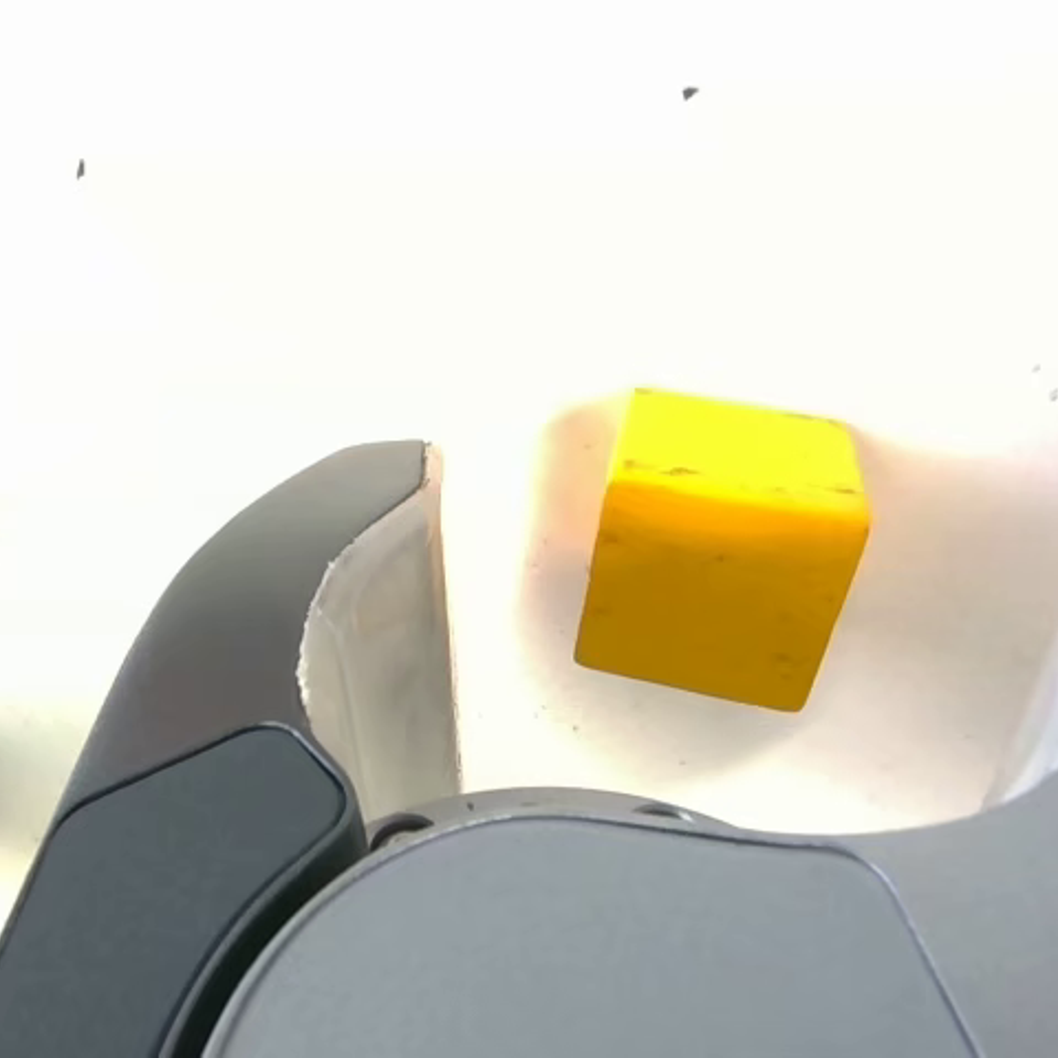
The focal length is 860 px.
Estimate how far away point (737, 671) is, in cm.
15.1
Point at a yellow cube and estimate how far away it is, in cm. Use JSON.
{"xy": [724, 547], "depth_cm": 14.1}
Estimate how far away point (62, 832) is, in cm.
6.8
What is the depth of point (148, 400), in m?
0.207
